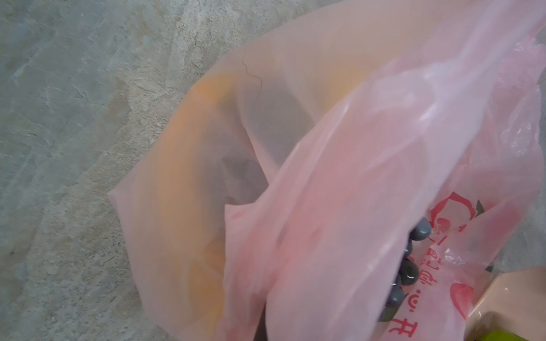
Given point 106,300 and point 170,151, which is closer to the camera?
point 106,300

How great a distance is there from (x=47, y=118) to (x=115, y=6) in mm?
100

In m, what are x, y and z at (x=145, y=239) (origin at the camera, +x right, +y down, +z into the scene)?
(-0.084, 0.043, 0.147)

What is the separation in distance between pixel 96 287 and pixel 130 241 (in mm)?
29

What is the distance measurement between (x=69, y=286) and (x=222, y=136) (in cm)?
12.8

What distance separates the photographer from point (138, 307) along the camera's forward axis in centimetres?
13.5

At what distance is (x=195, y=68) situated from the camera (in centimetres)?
19.6

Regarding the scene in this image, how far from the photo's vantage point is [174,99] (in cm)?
18.1

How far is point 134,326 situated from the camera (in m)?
0.131

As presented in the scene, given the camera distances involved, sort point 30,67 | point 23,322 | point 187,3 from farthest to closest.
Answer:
point 187,3 → point 30,67 → point 23,322

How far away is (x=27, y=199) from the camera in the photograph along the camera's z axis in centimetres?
13.1

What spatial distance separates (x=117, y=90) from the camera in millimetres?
167

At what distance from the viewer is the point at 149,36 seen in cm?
18.8

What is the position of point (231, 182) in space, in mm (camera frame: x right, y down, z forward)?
(-32, 10, 172)

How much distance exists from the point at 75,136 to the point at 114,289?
9.6 centimetres

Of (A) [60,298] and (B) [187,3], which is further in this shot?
(B) [187,3]

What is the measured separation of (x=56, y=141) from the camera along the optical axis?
145mm

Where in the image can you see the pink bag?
(345, 145)
